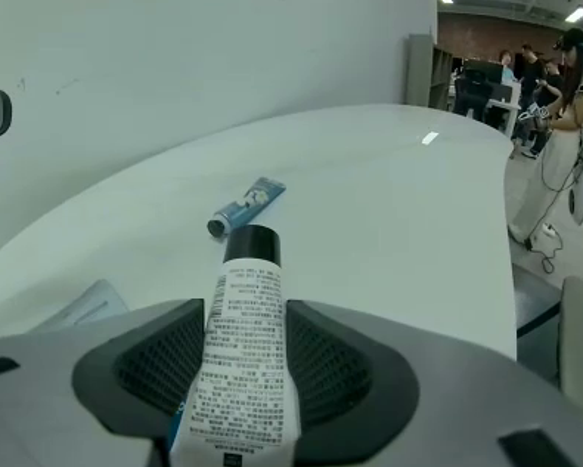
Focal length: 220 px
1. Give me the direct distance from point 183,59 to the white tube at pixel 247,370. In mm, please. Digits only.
499
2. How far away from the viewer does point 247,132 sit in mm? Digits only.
452
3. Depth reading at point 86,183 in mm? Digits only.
305
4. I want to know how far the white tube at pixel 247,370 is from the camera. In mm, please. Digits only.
92
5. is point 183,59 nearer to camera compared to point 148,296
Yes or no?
no
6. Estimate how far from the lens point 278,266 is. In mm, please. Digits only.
117
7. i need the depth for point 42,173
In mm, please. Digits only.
235
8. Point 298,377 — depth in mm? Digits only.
94
